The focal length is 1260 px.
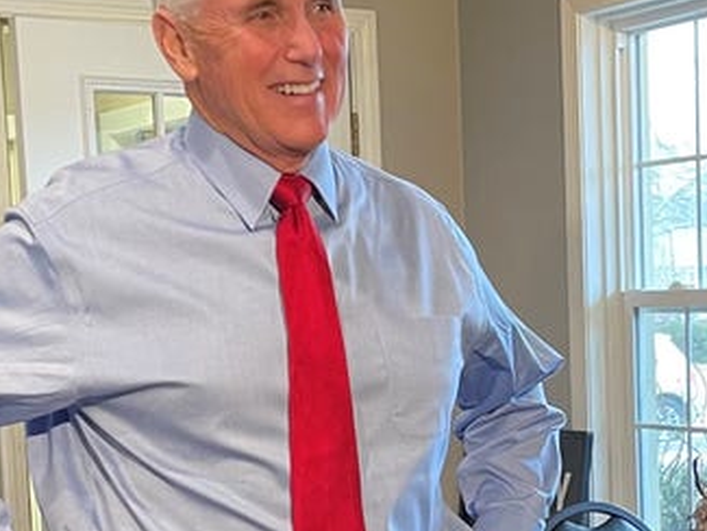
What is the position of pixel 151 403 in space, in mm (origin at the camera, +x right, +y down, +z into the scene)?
(-187, 127, 1158)

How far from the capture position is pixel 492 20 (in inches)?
144

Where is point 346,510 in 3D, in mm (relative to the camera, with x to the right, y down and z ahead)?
(-6, 230, 1191)

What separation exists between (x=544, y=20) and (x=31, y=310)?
255 centimetres

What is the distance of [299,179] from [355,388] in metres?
0.21

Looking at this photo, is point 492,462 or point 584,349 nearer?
point 492,462

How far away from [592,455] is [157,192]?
2.34 m

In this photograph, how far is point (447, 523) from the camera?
136 centimetres

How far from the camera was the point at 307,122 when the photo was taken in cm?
121

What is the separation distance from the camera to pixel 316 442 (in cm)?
118

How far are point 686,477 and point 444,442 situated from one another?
2.12m

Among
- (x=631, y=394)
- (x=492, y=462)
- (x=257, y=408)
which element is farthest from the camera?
(x=631, y=394)

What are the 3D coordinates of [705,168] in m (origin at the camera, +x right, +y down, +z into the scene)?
(0.88, -0.24, 3.19)

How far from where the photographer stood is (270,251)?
1222 mm

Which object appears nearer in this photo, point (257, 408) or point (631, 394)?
point (257, 408)

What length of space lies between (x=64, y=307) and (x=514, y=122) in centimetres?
261

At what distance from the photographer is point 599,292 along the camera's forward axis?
134 inches

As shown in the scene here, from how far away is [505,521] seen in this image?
55.6 inches

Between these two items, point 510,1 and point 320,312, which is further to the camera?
point 510,1

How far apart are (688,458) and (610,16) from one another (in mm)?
1161

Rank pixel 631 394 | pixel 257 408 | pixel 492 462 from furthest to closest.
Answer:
pixel 631 394
pixel 492 462
pixel 257 408

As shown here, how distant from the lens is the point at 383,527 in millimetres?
1223

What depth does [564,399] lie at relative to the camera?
137 inches
